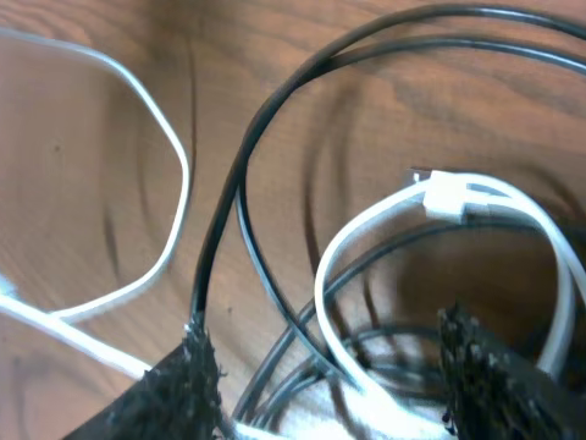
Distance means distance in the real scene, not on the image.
(1) Quick check: how far is the point at (249, 67) from the point at (546, 246)?
Solution: Approximately 0.161 m.
(2) From this vantage point, how far off is the point at (355, 219)?
Solution: Approximately 0.160 m.
(3) Is the distance from the camera to the point at (546, 246) smaller than the distance from the camera to the point at (390, 126)?
Solution: Yes.
(4) I need to know which of the point at (249, 67) and the point at (429, 143) is farther from the camera.
Solution: The point at (249, 67).
(5) Compute the depth of the point at (576, 38) in camera coordinates.
Solution: Approximately 0.132 m.
(6) Give the 3D distance separating the point at (576, 38) and the point at (355, 219).
Solution: Approximately 0.101 m.
